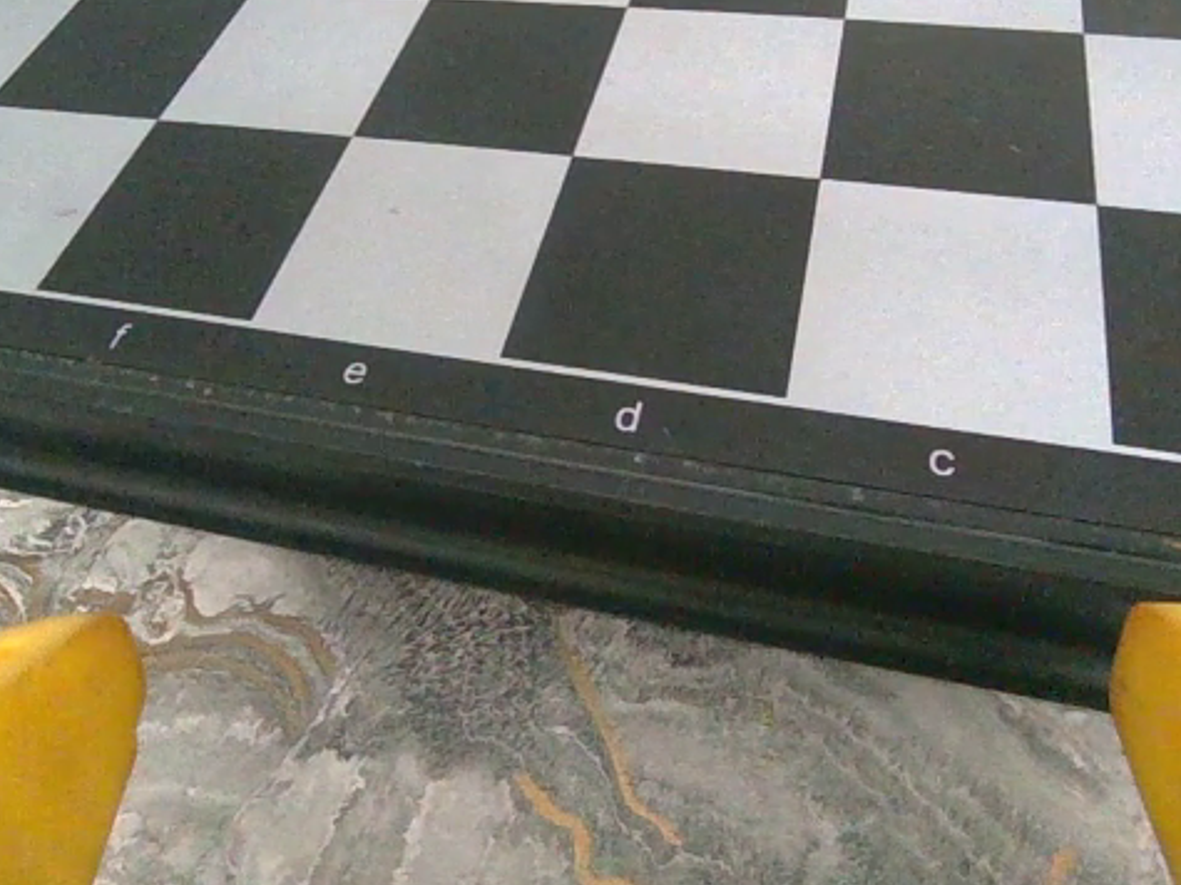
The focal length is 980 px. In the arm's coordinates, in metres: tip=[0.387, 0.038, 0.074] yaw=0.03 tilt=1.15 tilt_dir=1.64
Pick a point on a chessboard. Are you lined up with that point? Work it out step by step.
Chessboard: pixel (620, 75)
Going straight down, the gripper lands at: (655, 809)
Gap right in the picture ~ -0.001 m
Gap up in the picture ~ 0.105 m
Picture right, in the arm's axes = (cos(yaw), sin(yaw)) = (cos(0.03), sin(0.03)) = (1.000, 0.030)
Picture up, in the arm's axes = (-sin(yaw), cos(yaw)) = (-0.030, 1.000)
Move = gap right * picture right + gap up * picture up = -0.001 * (1.000, 0.030) + 0.105 * (-0.030, 1.000) = (-0.004, 0.105) m
Goal = tip + move = (0.387, 0.038) + (-0.004, 0.105) = (0.383, 0.143) m
Length of the move = sqrt((-0.004)**2 + 0.105**2) = 0.105 m
Lined up (within 0.02 m)? 0.105 >= 0.02, so no
